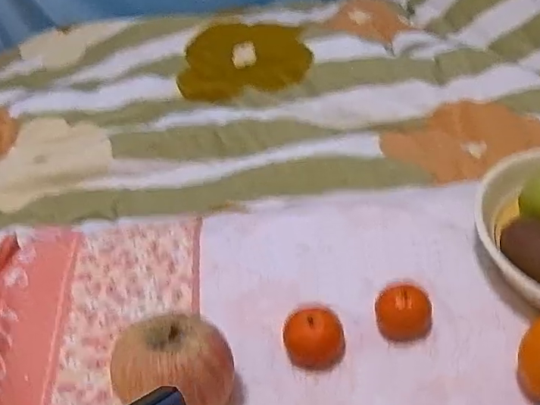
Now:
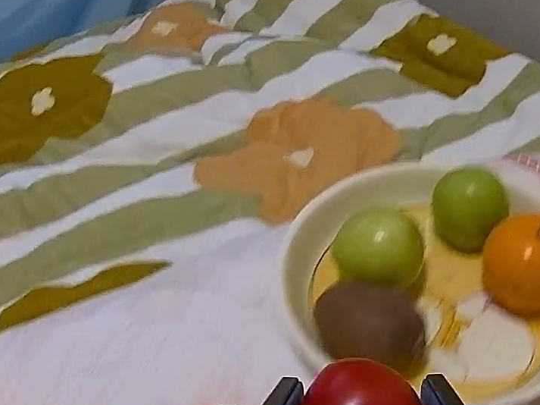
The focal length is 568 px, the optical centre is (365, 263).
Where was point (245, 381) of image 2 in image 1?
[437, 277]
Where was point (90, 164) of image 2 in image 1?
[284, 117]
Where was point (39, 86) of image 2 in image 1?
[241, 41]
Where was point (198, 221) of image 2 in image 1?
[379, 181]
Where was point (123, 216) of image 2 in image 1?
[312, 164]
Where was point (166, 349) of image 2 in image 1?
[374, 244]
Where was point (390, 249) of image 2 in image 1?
out of view
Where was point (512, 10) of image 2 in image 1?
out of view
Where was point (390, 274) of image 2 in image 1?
out of view
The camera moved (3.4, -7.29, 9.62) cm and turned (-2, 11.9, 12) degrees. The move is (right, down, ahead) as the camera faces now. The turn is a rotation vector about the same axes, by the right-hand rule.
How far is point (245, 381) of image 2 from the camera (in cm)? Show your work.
Same point in image 1: (437, 277)
Lens distortion: small
Corrected for the turn = (437, 277) rotated by (2, -11.9, -12) degrees = (319, 254)
Disparity in y = 254 - 381 = -127 px
Pixels from centre = 254 - 263 = -9 px
Depth = (focal length · move down - pixels from centre · move ahead) / disparity = (568 · (-7.29) - (-9) · 9.62) / (-127) = (-4140.72 - (-86.58)) / (-127) = -4054.14 / (-127) = 31.9 cm
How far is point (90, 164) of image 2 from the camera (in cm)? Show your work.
Same point in image 1: (284, 117)
Lens distortion: too large to triangulate
Depth ≈ 72.7 cm
